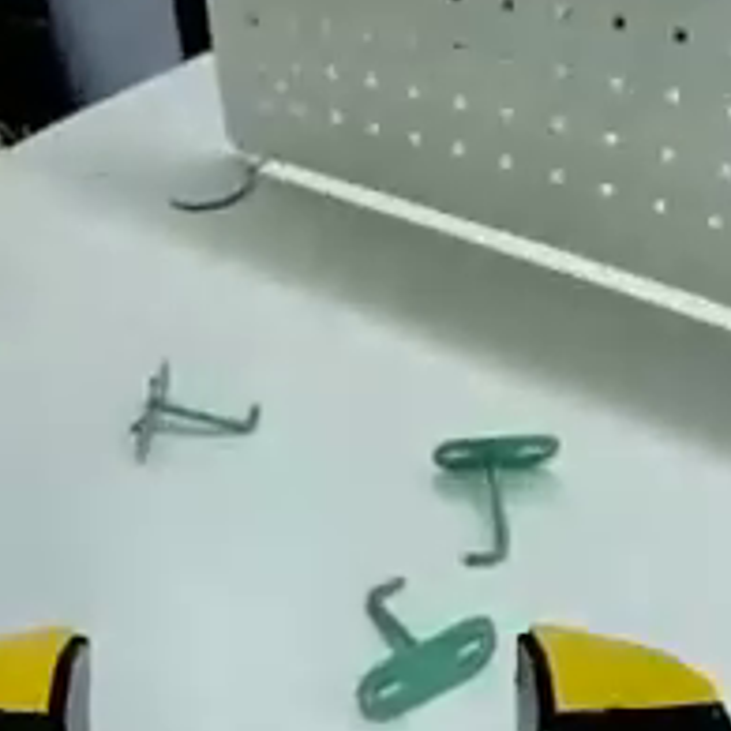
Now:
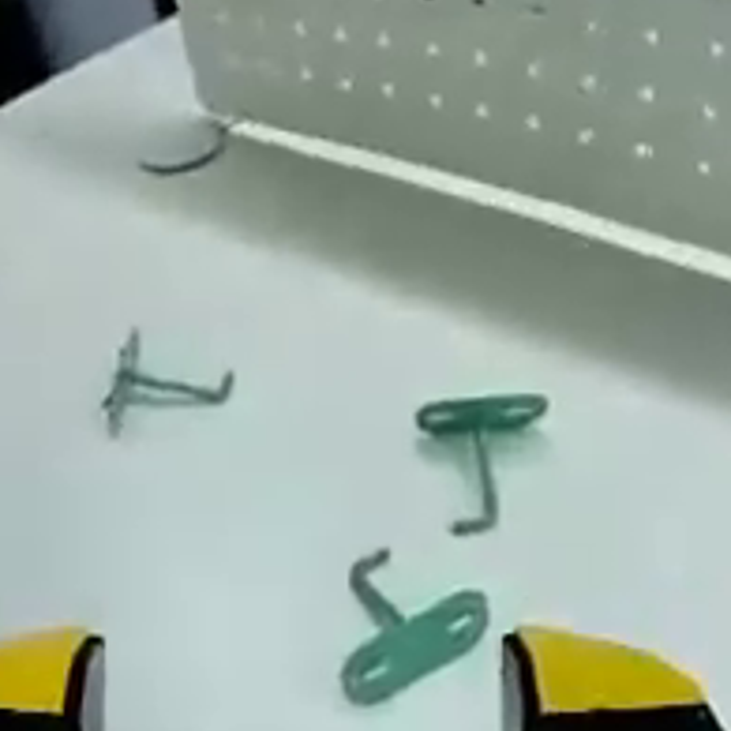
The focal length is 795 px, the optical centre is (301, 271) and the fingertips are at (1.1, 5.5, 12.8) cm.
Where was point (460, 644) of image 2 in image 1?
[469, 667]
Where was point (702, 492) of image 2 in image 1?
[704, 533]
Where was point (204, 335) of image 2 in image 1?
[231, 369]
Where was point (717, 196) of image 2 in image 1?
out of view
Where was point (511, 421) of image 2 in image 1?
[523, 460]
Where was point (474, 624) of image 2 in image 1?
[482, 648]
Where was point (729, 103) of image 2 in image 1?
out of view
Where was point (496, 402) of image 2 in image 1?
[509, 442]
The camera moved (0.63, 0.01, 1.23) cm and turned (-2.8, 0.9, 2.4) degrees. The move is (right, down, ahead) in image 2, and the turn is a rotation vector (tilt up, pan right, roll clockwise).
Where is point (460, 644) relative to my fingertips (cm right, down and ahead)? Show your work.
In image 1: (469, 667)
Lens distortion: too large to triangulate
Estimated depth ≈ 19.7 cm
Right of the camera ≈ 4.3 cm
Down from the camera ≈ 10.2 cm
Offset = (right, down, depth) - fingertips = (4.3, 10.2, 19.7) - (1.1, 5.5, 12.8) = (3.2, 4.7, 6.9) cm
If I closed now, would that point be between the fingertips? no
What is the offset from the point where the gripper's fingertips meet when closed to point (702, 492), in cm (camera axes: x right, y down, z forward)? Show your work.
In image 1: (704, 533)
Lens distortion: too large to triangulate
Estimated depth ≈ 23.0 cm
Right of the camera ≈ 13.2 cm
Down from the camera ≈ 7.3 cm
Offset = (right, down, depth) - fingertips = (13.2, 7.3, 23.0) - (1.1, 5.5, 12.8) = (12.1, 1.8, 10.2) cm
If I closed now, would that point be between the fingertips? no
